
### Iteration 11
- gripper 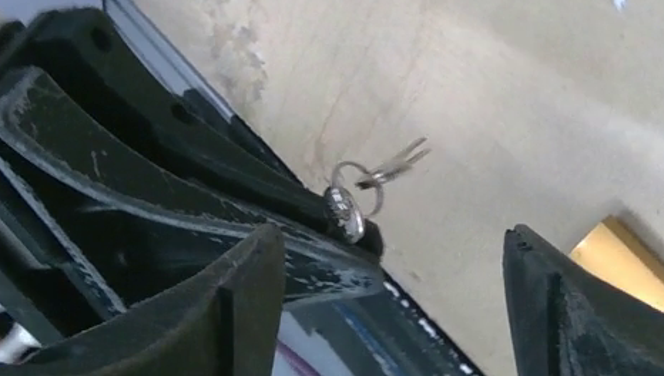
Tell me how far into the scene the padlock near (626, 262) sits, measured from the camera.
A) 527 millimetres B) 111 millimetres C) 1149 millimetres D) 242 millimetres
D) 242 millimetres

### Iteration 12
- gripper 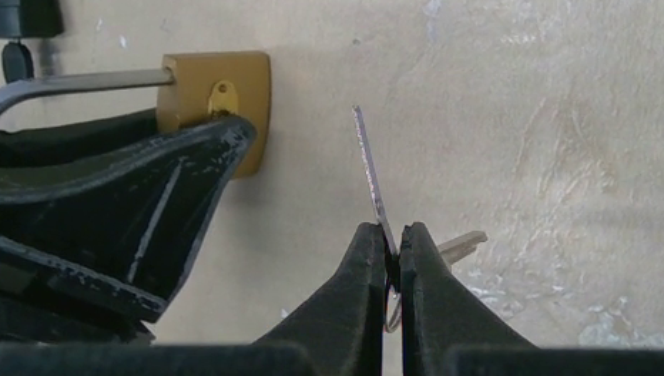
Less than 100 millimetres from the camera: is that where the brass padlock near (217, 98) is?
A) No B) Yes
A) No
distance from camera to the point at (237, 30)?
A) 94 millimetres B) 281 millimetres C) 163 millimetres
B) 281 millimetres
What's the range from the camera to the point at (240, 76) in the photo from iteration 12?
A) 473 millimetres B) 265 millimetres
B) 265 millimetres
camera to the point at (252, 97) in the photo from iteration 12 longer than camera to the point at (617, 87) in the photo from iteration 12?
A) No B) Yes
B) Yes
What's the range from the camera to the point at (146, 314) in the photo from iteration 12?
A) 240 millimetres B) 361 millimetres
A) 240 millimetres
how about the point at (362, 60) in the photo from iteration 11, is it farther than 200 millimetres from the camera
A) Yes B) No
A) Yes
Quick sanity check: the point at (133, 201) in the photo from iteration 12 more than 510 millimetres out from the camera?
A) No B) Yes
A) No
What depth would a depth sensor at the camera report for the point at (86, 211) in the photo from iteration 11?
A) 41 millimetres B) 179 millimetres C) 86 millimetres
B) 179 millimetres
